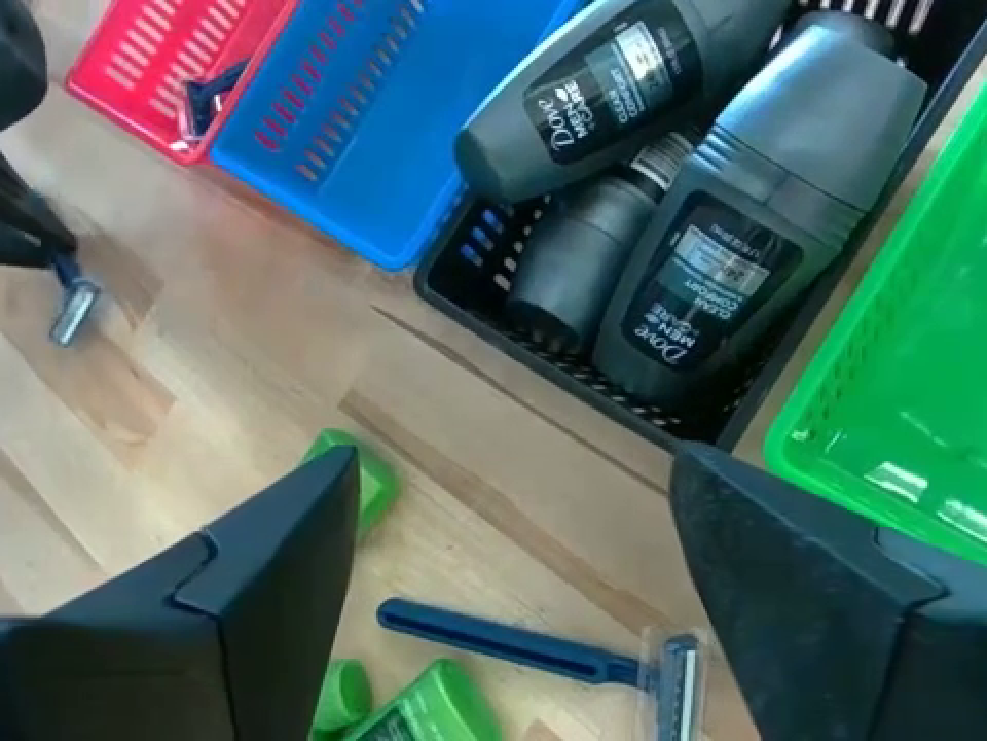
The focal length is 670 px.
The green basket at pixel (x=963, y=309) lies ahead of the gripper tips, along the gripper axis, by 0.106 metres.
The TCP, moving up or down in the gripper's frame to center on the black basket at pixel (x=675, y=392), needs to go 0.022 metres down.
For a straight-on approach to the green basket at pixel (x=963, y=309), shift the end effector 0.145 metres to the right and 0.000 metres up.
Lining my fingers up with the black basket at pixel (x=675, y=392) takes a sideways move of 0.053 metres to the right.
